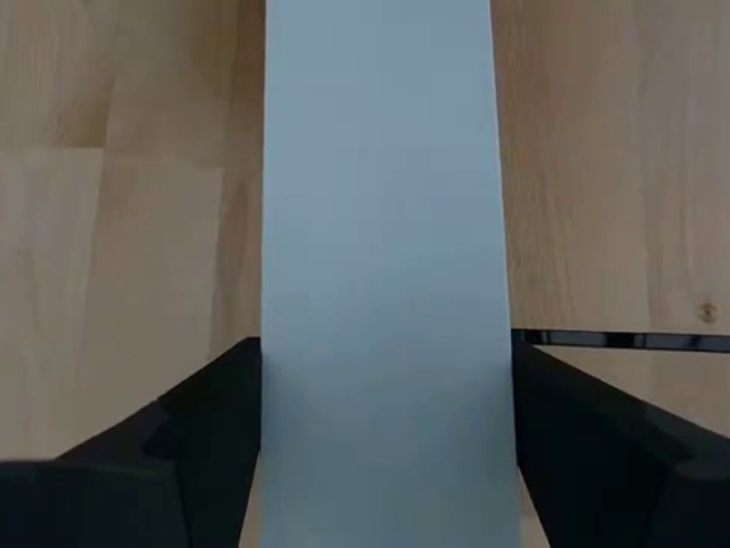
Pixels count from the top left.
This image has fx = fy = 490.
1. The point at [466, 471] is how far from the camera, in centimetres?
I'd estimate 9.3 centimeters.
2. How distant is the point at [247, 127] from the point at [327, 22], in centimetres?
Roughly 5.6 centimeters.
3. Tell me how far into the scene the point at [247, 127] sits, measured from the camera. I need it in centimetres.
Roughly 15.2 centimeters from the viewpoint.
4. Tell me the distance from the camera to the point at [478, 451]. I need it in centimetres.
The point at [478, 451] sits about 9.3 centimeters away.
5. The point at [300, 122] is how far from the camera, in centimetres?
It's 10.2 centimeters away.
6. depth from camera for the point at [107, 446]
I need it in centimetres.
6.0 centimeters.
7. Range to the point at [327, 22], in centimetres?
10.4 centimeters.
